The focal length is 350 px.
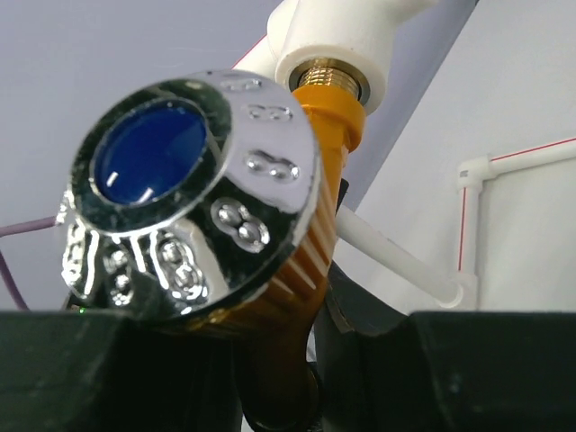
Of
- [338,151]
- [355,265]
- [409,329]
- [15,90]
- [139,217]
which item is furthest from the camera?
[355,265]

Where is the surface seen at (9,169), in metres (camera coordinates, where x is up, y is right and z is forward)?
(0.063, -0.384, 0.479)

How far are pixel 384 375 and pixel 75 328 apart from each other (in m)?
0.036

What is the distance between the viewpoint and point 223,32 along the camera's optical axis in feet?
1.749

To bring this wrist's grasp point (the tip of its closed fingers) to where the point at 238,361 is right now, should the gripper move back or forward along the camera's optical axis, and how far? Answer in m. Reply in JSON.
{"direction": "back", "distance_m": 0.062}

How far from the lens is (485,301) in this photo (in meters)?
0.407

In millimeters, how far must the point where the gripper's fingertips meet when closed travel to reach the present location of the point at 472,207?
397

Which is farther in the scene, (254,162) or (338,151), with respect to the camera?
(338,151)

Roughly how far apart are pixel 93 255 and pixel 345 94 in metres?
0.080

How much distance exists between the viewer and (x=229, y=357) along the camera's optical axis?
0.081m

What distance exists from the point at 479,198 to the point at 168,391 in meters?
0.497

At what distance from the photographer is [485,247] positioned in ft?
1.426

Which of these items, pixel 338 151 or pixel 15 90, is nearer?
pixel 338 151

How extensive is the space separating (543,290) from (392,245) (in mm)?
180

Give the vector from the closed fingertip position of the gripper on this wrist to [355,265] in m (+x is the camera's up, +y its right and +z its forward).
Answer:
(-0.065, 0.115, 0.444)

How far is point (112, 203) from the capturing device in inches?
2.68

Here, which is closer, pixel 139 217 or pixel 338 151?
pixel 139 217

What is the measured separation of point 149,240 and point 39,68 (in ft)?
1.753

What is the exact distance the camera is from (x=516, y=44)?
52.9 centimetres

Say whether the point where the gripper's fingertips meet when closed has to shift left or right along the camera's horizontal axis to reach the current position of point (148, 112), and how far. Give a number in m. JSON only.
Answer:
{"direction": "left", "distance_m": 0.028}

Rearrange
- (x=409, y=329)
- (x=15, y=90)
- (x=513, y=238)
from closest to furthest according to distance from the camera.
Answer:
(x=409, y=329) < (x=513, y=238) < (x=15, y=90)

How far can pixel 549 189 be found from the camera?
40.6 centimetres

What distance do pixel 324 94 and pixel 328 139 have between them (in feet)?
0.046

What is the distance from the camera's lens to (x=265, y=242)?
6.2cm

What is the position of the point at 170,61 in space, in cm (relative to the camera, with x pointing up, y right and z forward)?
(22.7, -17.5, 51.6)

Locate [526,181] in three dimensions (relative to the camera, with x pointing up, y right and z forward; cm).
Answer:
(4.2, 29.3, 43.1)

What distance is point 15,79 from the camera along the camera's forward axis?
0.450 metres
